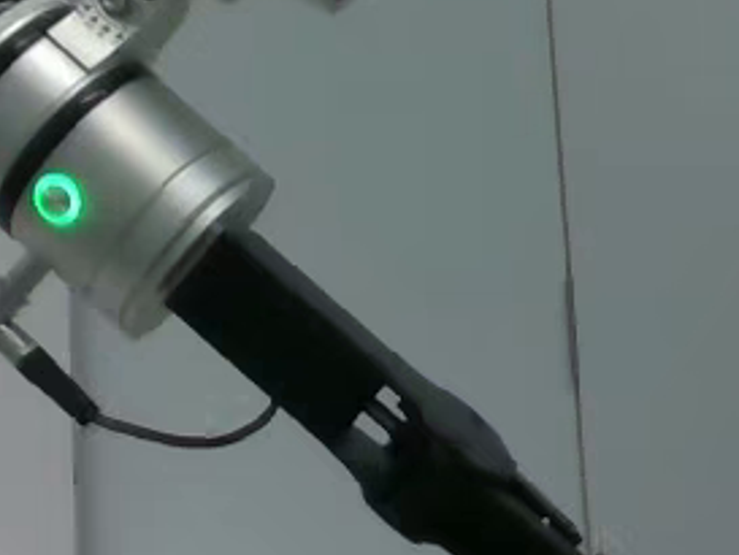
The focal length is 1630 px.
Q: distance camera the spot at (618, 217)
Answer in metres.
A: It's about 0.708 metres away.
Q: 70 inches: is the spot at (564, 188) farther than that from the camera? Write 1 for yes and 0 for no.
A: 0
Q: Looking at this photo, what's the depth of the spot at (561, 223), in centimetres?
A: It's 73.2 centimetres away.
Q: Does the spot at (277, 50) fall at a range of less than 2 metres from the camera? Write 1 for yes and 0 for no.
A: 1
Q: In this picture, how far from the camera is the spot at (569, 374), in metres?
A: That's 0.733 metres.
